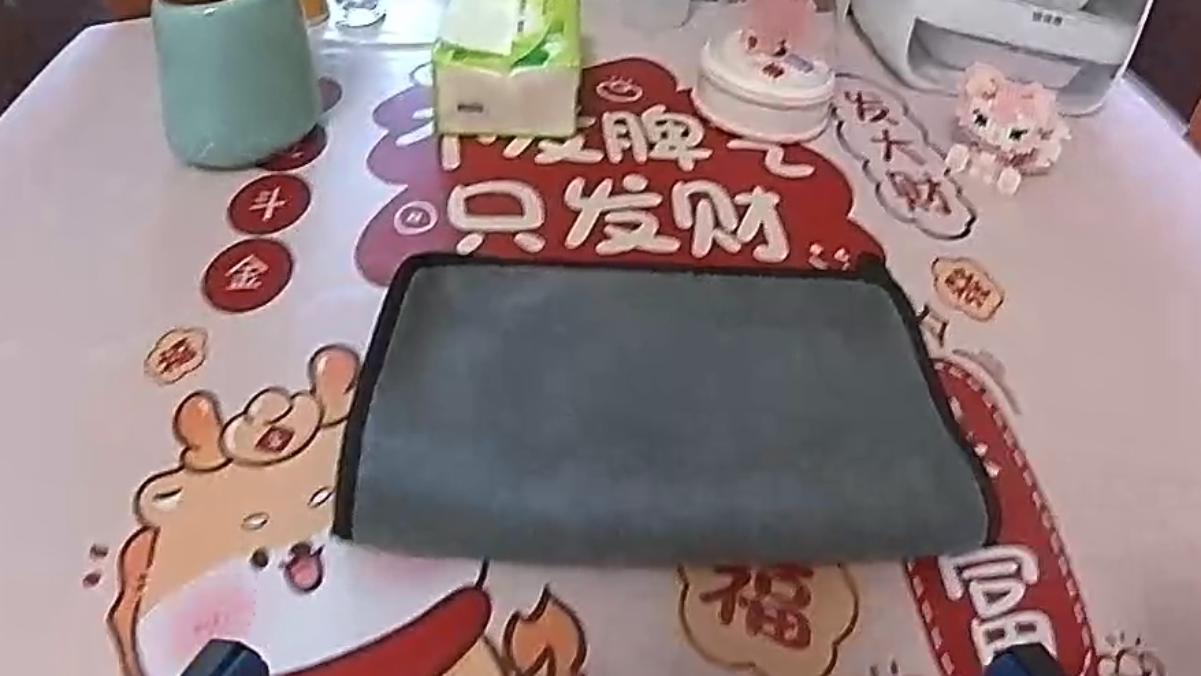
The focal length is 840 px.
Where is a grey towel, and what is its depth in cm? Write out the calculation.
Location: (650, 416)
Endpoints: (351, 406), (957, 416)
Apparent size = sqrt((957 - 351)^2 + (416 - 406)^2) = 606 px
Physical size ≈ 29.5 cm
Depth = focal length * physical size / apparent size = 840 * 29.5 / 606 = 40.9 cm
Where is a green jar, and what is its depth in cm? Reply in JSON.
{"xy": [233, 60], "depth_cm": 45.6}
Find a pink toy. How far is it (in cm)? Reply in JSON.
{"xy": [1012, 129], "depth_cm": 55.2}
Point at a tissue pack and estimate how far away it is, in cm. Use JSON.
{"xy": [506, 54], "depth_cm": 51.5}
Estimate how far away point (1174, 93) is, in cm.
248.9
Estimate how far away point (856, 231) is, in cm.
52.8
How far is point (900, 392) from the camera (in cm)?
41.2
